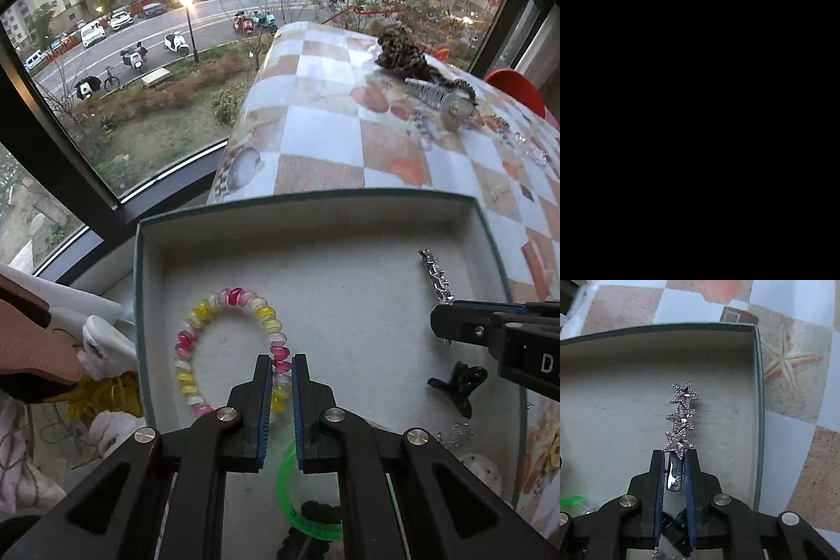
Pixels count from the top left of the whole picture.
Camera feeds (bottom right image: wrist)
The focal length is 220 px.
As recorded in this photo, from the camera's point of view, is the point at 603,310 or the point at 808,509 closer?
the point at 808,509

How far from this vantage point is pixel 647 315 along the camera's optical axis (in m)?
0.146

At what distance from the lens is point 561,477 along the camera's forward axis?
15.8cm

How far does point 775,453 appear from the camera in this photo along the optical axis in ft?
0.444

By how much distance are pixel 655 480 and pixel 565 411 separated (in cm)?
11.5

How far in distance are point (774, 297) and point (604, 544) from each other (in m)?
0.164

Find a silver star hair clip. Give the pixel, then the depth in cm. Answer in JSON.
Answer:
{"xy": [682, 415], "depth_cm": 13.1}

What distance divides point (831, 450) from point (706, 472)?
8.4 cm

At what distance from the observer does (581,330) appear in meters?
0.156

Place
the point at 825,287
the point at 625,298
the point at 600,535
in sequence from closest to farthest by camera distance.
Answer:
the point at 600,535
the point at 825,287
the point at 625,298

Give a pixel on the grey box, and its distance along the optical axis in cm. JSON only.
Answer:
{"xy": [759, 408], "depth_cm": 10.4}

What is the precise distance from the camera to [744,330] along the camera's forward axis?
0.102m

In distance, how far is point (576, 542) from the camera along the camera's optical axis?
0.060 m

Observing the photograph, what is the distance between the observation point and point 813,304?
0.127 meters

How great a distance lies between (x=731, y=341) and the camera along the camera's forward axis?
0.379 feet

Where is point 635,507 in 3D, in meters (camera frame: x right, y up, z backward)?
(-0.022, -0.032, -0.074)

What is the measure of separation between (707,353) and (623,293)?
0.292ft

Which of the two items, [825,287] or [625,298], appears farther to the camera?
[625,298]

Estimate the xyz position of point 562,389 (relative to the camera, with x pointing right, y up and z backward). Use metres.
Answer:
(-0.111, 0.024, -0.156)
